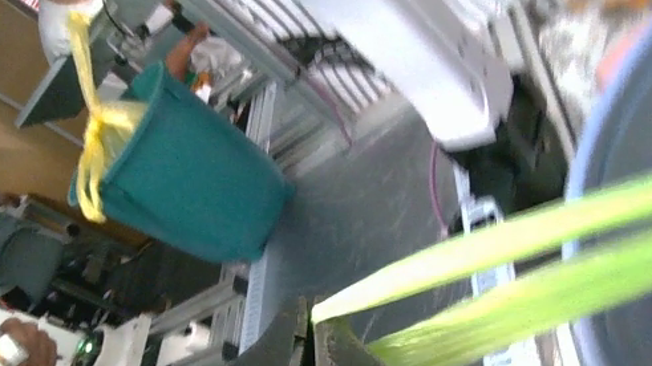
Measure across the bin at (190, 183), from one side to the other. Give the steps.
Physical size: about 21.0 cm
Opposite edges: (159, 239), (222, 117)
Apparent size = sqrt((222 - 159)^2 + (239 - 117)^2) = 137 px
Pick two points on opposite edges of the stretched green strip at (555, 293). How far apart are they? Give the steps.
Physical size: about 1.4 cm
Opposite edges: (545, 267), (566, 321)
Apparent size = sqrt((566 - 545)^2 + (321 - 267)^2) = 58 px
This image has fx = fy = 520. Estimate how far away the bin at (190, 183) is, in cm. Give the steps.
Depth = focal length * physical size / apparent size = 520 * 21.0 / 137 = 79.7 cm
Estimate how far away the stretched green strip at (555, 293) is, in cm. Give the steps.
Depth = focal length * physical size / apparent size = 520 * 1.4 / 58 = 12.6 cm
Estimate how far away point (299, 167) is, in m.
0.903
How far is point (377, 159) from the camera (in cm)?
74.2
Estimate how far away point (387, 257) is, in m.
0.632
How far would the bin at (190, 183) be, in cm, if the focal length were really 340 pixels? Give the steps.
Depth = focal length * physical size / apparent size = 340 * 21.0 / 137 = 52.1 cm
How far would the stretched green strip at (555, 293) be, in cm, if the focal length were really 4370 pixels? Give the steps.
Depth = focal length * physical size / apparent size = 4370 * 1.4 / 58 = 105.5 cm
